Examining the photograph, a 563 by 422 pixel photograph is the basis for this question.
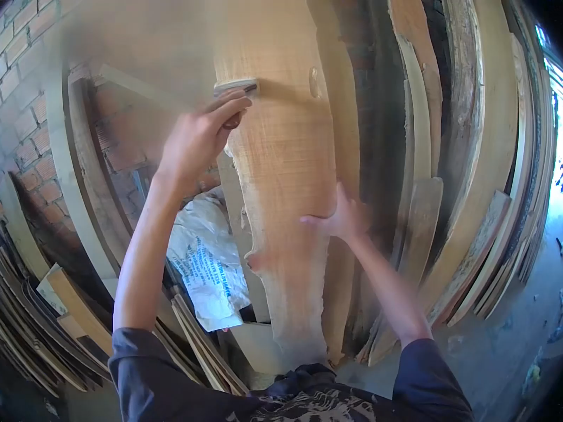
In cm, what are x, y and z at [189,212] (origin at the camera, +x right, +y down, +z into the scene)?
(-39.3, 0.5, 87.1)

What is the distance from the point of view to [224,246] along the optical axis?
2.631 ft

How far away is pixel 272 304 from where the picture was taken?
635 millimetres

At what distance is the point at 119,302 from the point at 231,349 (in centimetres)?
128.1

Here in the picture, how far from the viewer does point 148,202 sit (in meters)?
0.240

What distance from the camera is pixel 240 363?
120.3cm

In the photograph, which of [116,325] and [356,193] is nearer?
[116,325]

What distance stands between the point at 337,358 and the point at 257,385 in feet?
2.017

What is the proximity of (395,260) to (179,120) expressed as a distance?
765mm

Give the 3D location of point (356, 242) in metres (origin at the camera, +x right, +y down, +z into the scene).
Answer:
(0.165, 0.068, 0.451)

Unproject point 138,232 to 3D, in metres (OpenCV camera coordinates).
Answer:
(-0.183, 0.027, 0.233)

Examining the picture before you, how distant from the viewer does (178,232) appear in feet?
2.835

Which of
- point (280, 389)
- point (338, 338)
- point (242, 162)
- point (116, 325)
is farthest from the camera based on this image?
point (338, 338)

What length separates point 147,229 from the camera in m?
0.232

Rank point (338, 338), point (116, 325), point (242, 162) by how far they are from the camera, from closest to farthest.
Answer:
point (116, 325) → point (242, 162) → point (338, 338)

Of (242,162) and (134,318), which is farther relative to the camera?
(242,162)

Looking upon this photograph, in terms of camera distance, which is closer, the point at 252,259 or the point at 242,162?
the point at 242,162

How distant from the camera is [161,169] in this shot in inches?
9.64

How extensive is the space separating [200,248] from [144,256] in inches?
28.62

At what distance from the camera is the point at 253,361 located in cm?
112.6

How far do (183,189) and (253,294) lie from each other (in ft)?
2.140

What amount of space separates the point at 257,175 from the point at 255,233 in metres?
0.140

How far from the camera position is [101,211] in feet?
2.091
